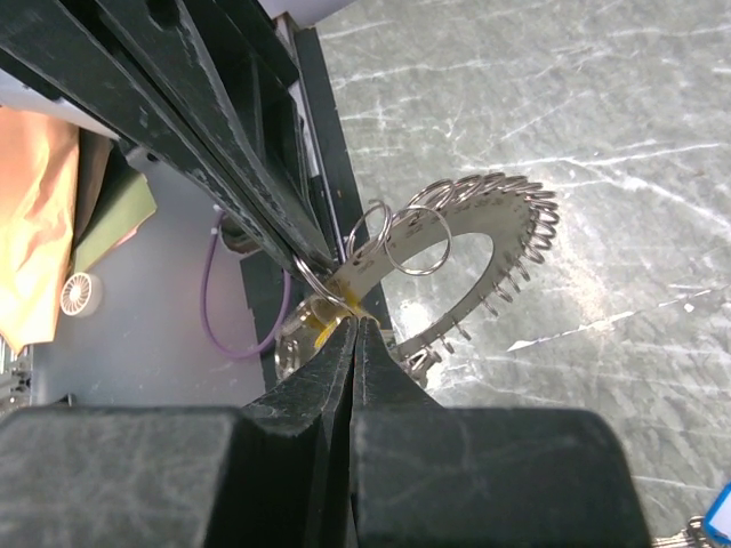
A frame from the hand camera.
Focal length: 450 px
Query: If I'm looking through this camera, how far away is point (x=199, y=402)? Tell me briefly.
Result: Approximately 52.1 centimeters.
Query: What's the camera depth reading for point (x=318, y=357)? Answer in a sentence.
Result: That's 10.6 centimeters.
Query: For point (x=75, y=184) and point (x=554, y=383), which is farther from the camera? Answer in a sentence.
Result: Point (x=75, y=184) is more distant.
